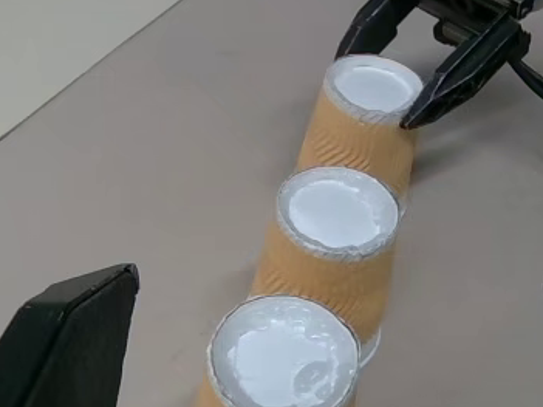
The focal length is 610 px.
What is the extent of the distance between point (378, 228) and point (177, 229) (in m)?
0.136

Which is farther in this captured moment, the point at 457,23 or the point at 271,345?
the point at 457,23

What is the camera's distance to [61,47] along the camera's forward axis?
0.455 metres

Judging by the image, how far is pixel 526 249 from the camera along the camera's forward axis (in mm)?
343

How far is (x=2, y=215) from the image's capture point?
0.337 metres

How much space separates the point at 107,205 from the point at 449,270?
0.633 ft

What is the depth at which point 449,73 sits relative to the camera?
303mm

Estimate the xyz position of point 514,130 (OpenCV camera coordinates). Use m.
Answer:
(0.168, -0.050, 0.421)

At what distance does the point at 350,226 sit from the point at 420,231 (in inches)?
4.78

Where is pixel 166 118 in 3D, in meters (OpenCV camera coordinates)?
(-0.068, -0.055, 0.406)

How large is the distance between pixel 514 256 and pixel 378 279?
0.420 feet

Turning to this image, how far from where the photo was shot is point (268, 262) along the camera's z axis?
0.848 feet

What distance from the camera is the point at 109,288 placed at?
0.091 m

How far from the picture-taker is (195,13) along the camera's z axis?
1.655ft

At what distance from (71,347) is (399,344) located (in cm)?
23.9

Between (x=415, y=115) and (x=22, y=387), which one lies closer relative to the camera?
(x=22, y=387)

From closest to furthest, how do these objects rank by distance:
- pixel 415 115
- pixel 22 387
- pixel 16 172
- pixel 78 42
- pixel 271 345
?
1. pixel 22 387
2. pixel 271 345
3. pixel 415 115
4. pixel 16 172
5. pixel 78 42

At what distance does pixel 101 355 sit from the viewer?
0.086 metres

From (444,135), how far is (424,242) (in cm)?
10.1

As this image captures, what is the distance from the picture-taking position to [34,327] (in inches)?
2.92

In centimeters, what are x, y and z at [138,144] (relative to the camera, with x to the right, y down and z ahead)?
(-8.2, -3.6, 38.5)

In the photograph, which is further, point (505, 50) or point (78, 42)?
point (78, 42)

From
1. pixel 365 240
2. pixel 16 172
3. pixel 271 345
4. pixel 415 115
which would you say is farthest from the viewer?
pixel 16 172
